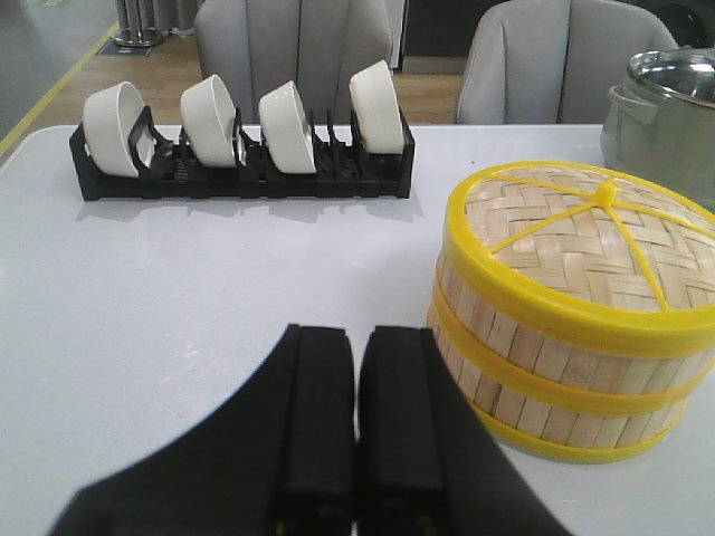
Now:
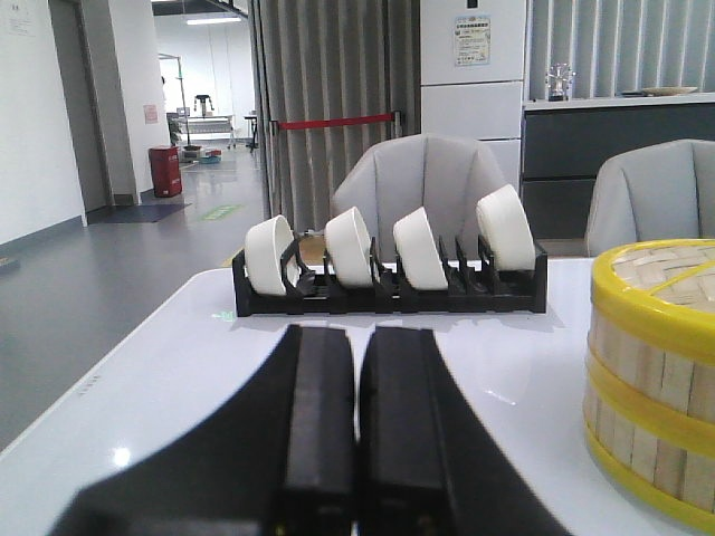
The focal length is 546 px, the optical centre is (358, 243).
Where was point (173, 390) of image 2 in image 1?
[14, 304]
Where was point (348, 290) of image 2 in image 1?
[209, 172]
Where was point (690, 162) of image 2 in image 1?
[566, 18]
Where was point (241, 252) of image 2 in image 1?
[80, 128]
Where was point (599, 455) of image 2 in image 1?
hidden
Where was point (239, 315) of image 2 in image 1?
[86, 199]
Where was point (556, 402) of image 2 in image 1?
[406, 306]
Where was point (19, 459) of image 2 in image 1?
out of view
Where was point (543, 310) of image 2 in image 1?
[407, 196]
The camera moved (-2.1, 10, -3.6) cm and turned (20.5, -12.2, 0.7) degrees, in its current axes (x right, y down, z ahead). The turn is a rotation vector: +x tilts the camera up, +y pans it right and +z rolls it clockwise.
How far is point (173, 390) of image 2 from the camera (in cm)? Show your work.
Match in image 1: (14, 304)
Lens distortion: small
With the camera's turn undone = (14, 304) rotated by (-20.5, 12.2, -0.7) degrees = (135, 505)
Parallax in y = 505 - 390 = 115 px
Pixels from centre = 505 - 243 = 262 px
Depth = (focal length * move down - pixels from centre * move ahead) / parallax = (546 * 10 - 262 * (-3.6)) / 115 = (5460 - (-943.2)) / 115 = 6403.2 / 115 = 55.7 cm
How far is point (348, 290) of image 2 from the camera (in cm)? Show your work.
Match in image 1: (209, 172)
Lens distortion: small
With the camera's turn undone = (209, 172) rotated by (-20.5, 12.2, -0.7) degrees = (329, 371)
Parallax in y = 371 - 290 = 81 px
Pixels from centre = 371 - 243 = 128 px
Depth = (focal length * move down - pixels from centre * move ahead) / parallax = (546 * 10 - 128 * (-3.6)) / 81 = (5460 - (-460.8)) / 81 = 5920.8 / 81 = 73.1 cm
